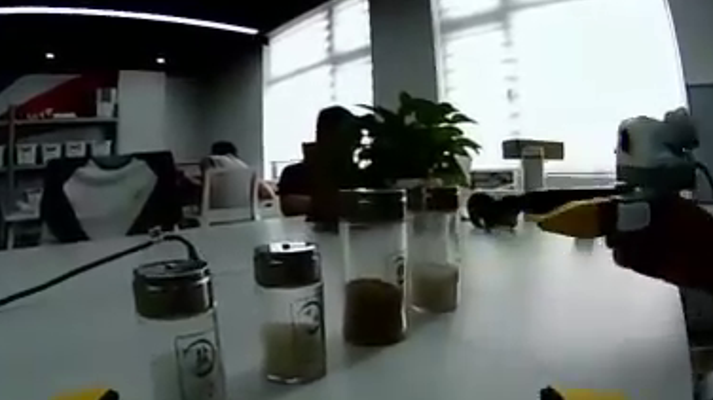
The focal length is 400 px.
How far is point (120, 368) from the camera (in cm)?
25.3
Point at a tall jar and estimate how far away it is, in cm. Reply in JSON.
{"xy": [372, 213], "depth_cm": 29.4}
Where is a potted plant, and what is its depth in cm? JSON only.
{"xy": [416, 145], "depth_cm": 100.5}
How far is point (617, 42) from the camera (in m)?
1.745
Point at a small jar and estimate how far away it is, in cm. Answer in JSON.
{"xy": [285, 268], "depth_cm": 23.9}
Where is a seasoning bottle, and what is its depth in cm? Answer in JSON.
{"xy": [437, 213], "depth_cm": 36.3}
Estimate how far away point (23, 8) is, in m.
2.337
